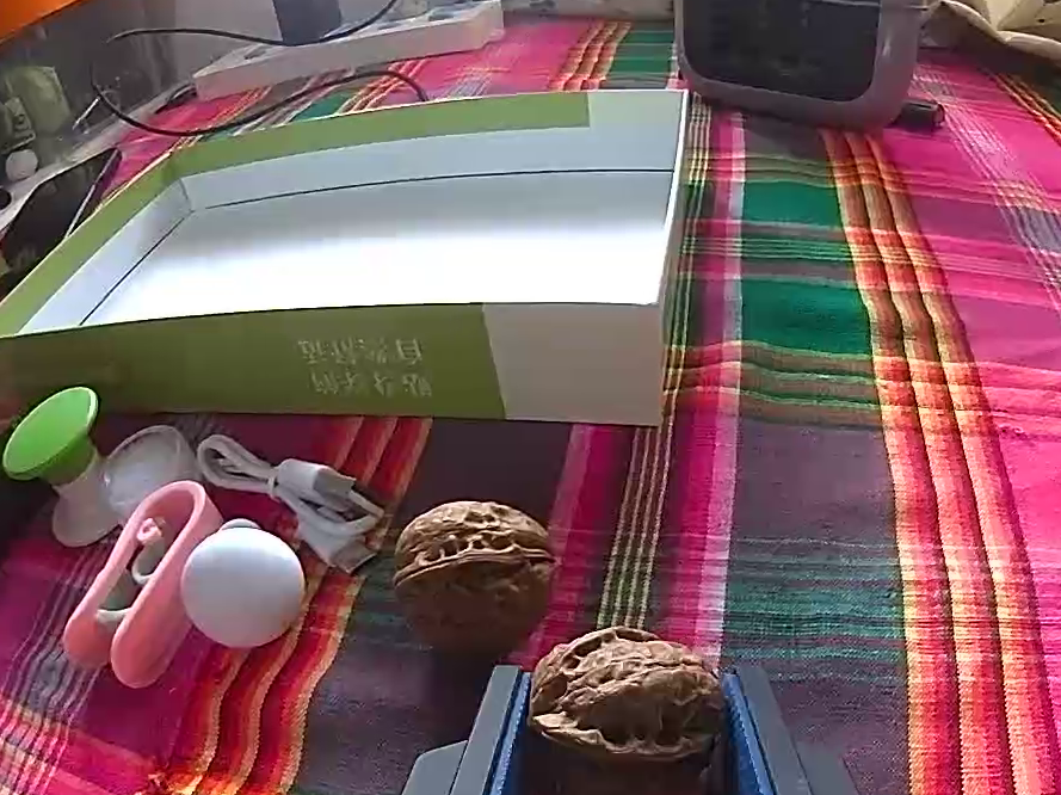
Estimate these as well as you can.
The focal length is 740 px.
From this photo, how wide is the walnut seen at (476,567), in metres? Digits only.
0.028
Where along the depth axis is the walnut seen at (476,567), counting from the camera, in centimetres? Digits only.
12.5
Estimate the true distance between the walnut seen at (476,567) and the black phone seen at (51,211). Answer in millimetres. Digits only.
422
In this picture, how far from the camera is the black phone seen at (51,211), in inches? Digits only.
12.7
